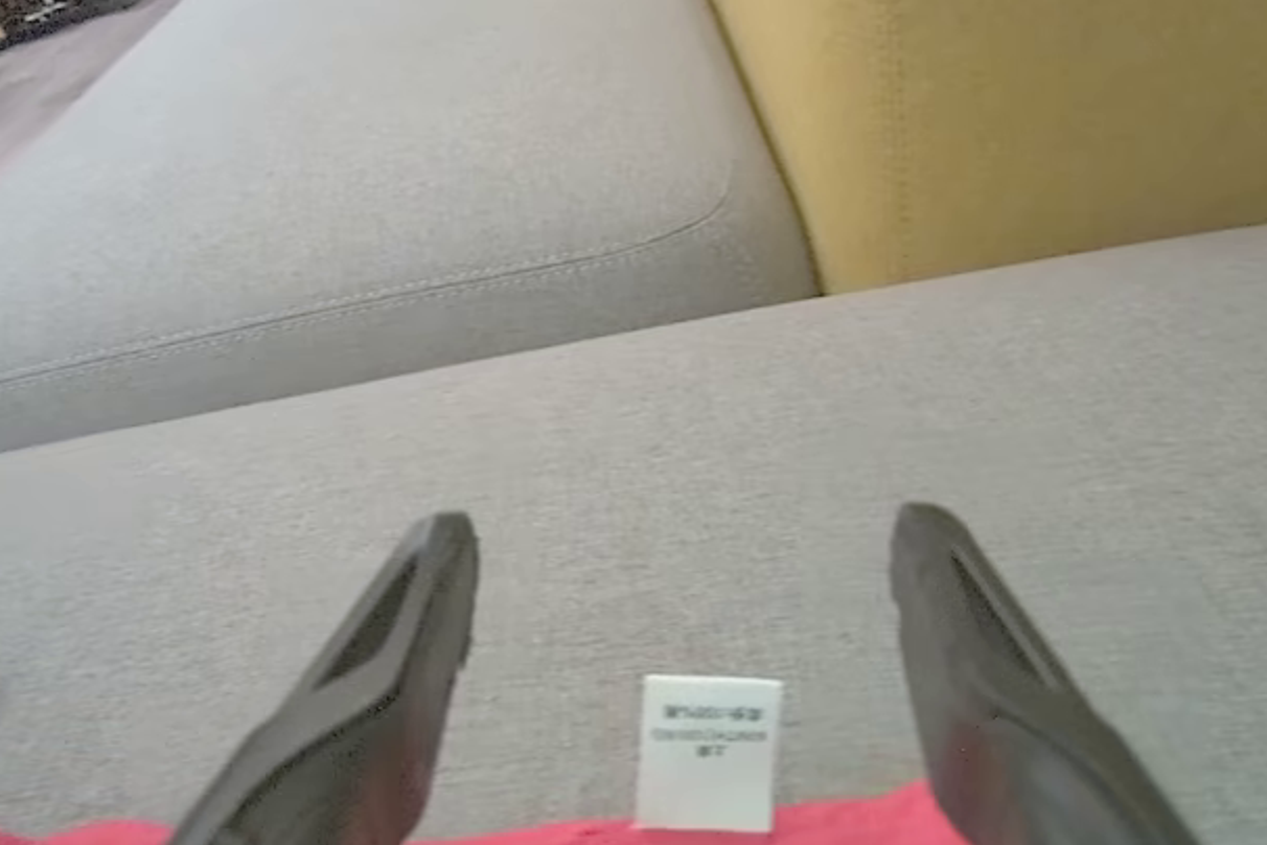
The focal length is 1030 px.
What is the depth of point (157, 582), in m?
0.300
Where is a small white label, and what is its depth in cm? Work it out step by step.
Pixel: (707, 754)
Opposite edges: (703, 831), (714, 676)
Span in the image = sqrt((714 - 703)^2 + (831 - 676)^2) = 155 px
Physical span ≈ 3.0 cm
Depth = focal length * physical span / span in the image = 1030 * 3.0 / 155 = 19.9 cm
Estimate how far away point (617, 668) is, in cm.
24.2
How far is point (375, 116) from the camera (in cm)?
63.6
